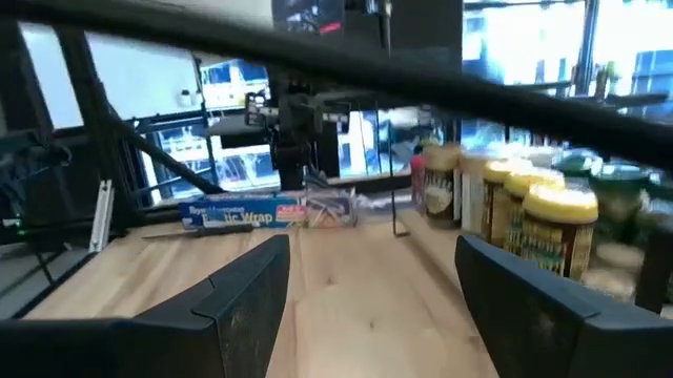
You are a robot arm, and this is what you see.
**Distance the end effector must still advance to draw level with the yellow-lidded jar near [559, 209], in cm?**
13.2

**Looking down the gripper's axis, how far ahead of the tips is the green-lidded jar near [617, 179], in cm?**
18.6

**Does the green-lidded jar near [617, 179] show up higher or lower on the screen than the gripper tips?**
higher

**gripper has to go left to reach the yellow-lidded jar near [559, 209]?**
no

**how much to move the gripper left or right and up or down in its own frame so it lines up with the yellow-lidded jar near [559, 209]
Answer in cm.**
right: 14.8 / down: 4.4

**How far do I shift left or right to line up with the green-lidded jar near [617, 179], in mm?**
right: 231

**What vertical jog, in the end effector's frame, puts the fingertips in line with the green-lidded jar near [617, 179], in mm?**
down: 38

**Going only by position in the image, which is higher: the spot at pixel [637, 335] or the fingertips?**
the fingertips

